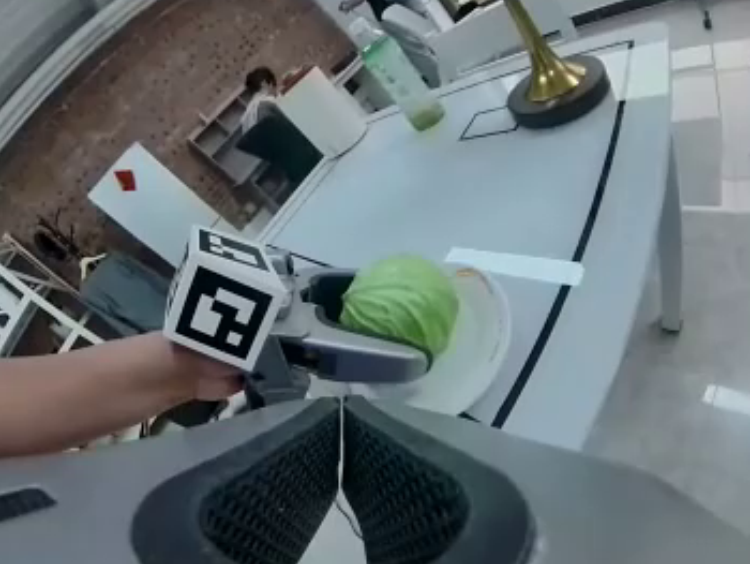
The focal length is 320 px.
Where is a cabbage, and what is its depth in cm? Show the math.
Position in the image: (406, 297)
Edge pixels: (351, 281), (454, 317)
Span in pixels = sqrt((454 - 351)**2 + (317 - 281)**2) = 109 px
True span ~ 8.3 cm
Distance from the camera = focal length * true span / span in pixels = 320 * 8.3 / 109 = 24.4 cm
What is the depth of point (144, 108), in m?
2.54
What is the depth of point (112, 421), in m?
0.20
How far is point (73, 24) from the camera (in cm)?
207.0
